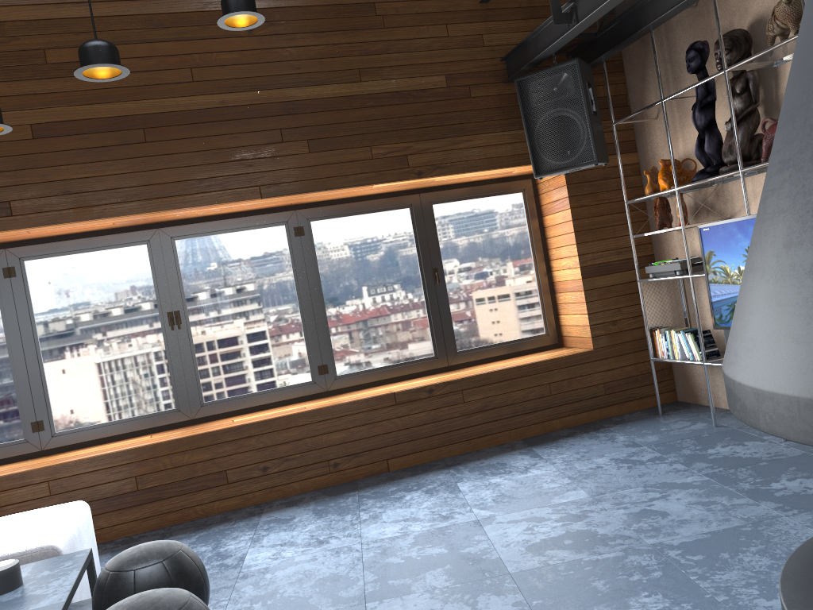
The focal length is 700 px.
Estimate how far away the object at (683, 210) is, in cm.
474.0
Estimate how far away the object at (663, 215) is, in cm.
493.1
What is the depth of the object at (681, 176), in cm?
470.3
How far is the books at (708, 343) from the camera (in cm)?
468.8
